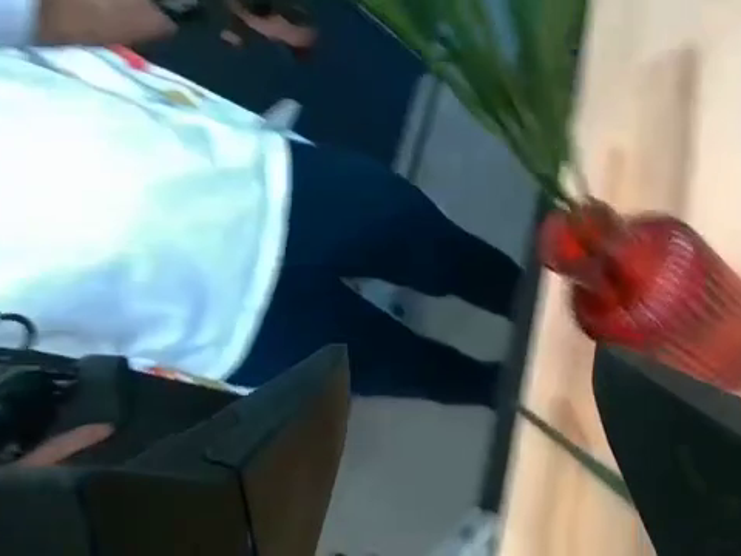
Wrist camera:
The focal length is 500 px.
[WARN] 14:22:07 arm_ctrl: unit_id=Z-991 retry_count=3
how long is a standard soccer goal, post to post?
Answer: 7.32 m (8 yards)
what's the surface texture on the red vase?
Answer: It has ribbed ridges running along its body.
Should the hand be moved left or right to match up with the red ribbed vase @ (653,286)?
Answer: right
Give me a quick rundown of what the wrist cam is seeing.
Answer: The view is tilted sideways and a bit blurry, with a red vase of long green leaves on a light wooden surface at the right. A person in a white top and dark pants stands on the left, head out of frame. Dark gripper fingers show along the bottom.
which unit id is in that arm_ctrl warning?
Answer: The unit id is Z-991.
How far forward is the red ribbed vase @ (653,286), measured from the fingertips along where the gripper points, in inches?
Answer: 2.9in
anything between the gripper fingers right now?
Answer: No, they look empty
